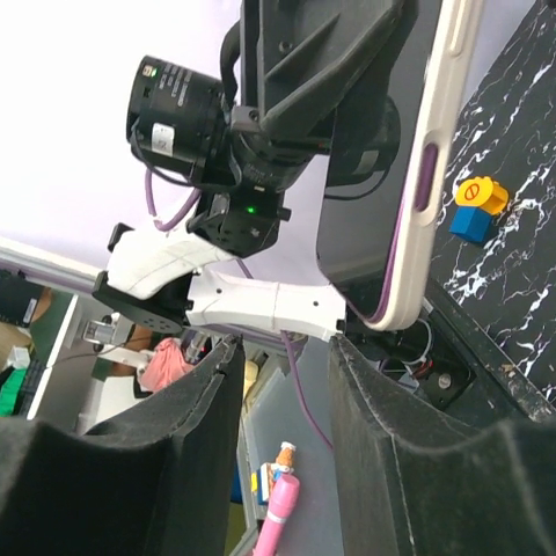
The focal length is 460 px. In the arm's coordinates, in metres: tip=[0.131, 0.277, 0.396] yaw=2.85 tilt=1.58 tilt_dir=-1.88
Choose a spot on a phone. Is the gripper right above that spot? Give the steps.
Phone: at (429, 174)
Where the gripper would land: right of the image
Error right in the image ≈ 0.064 m (measured parallel to the ground, though from here the point appears left of the landing spot)
Error up in the image ≈ 0.023 m
Image right, in the arm's axes = (cos(yaw), sin(yaw)) = (cos(2.85), sin(2.85)) = (-0.958, 0.287)
Image up, in the arm's axes = (-sin(yaw), cos(yaw)) = (-0.287, -0.958)
Move = error right × image right + error up × image up = 0.064 × (-0.958, 0.287) + 0.023 × (-0.287, -0.958) = (-0.068, -0.004) m
New position = tip + move = (0.131, 0.277) + (-0.068, -0.004) = (0.063, 0.273) m
Distance to move = √((-0.068)² + (-0.004)²) = 0.068 m
Lined up (within 0.02 m)? 0.068 ≥ 0.02, so no
